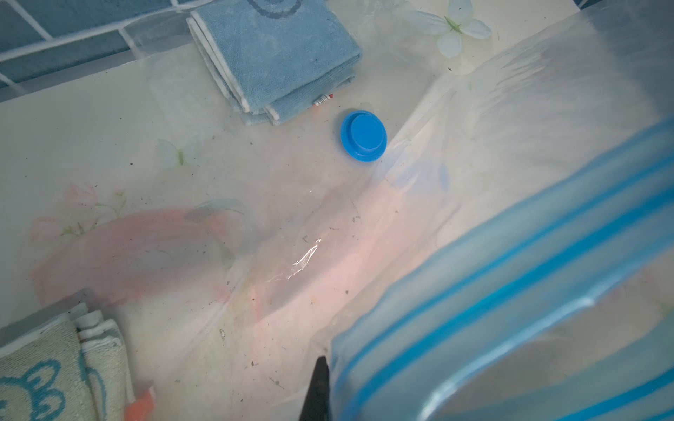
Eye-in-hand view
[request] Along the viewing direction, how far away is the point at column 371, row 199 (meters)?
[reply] 0.246
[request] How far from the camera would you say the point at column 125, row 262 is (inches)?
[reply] 8.1
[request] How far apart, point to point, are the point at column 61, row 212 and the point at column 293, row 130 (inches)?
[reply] 8.6
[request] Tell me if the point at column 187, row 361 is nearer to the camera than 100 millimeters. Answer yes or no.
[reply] no
